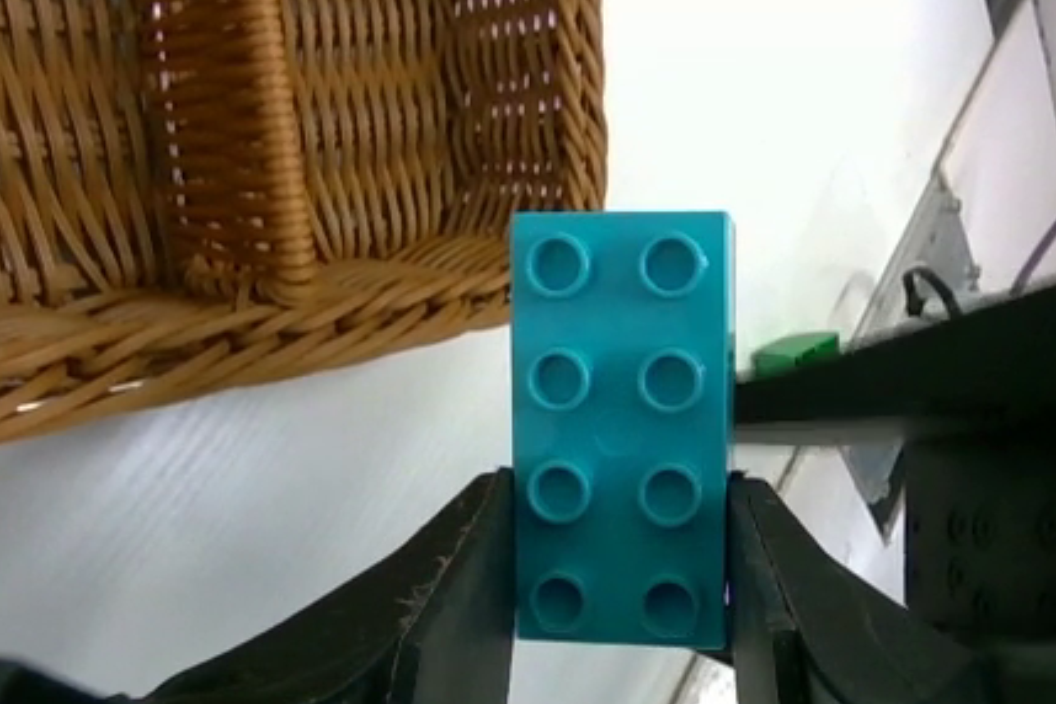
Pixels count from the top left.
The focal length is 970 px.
Is the cyan-blue two-by-four studded brick @ column 621, row 358 thinner than 0.013 meters in width? (yes/no)
No
To get to the cyan-blue two-by-four studded brick @ column 621, row 358, what vertical direction in the photo does the wicker tray @ column 232, row 57 need to move in?
down
For a robot that picked up the cyan-blue two-by-four studded brick @ column 621, row 358, which way would it carry it to reach the wicker tray @ column 232, row 57, left or right in the frame?
left
